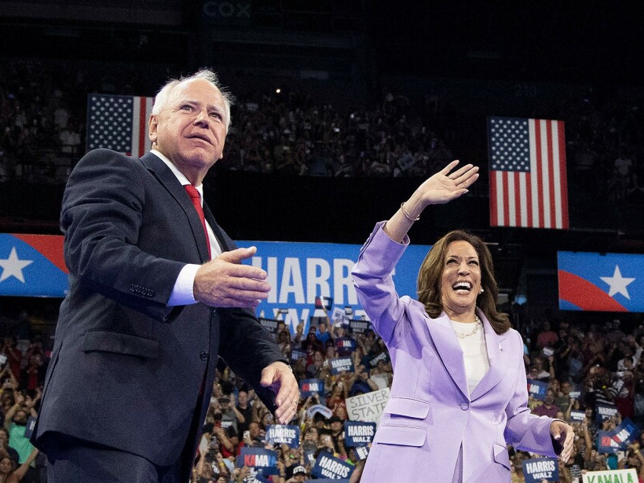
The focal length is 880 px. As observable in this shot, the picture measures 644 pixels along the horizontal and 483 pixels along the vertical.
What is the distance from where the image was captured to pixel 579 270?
43.0ft

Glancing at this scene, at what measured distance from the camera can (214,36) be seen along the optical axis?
17.4 m

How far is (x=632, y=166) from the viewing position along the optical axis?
15.2 m

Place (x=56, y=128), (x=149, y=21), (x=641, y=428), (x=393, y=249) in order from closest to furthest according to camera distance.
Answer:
(x=393, y=249) → (x=641, y=428) → (x=56, y=128) → (x=149, y=21)

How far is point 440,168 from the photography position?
13613 millimetres

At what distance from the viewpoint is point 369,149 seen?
1445cm

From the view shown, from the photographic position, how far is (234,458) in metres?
7.79

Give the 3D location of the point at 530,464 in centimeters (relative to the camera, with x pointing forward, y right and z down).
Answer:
(720, 170, 182)

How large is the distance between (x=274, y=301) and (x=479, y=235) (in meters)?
3.34

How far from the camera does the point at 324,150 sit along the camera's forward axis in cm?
1423

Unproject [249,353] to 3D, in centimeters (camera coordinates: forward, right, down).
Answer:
(204, -17, 26)

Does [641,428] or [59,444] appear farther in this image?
[641,428]

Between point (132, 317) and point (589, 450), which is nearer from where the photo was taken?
point (132, 317)

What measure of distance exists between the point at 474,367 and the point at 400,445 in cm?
39

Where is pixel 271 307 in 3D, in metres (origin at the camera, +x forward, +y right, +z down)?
(12.10, -0.70, 0.91)

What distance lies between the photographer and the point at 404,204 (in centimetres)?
273

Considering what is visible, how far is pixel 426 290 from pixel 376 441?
0.57 m

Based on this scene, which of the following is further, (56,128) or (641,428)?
(56,128)

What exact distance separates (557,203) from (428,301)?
9.65 metres

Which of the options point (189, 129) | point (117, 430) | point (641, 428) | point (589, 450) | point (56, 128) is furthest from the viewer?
point (56, 128)

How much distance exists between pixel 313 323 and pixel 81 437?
9.60 metres

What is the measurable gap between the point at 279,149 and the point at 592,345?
216 inches

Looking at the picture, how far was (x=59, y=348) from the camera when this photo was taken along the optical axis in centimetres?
173
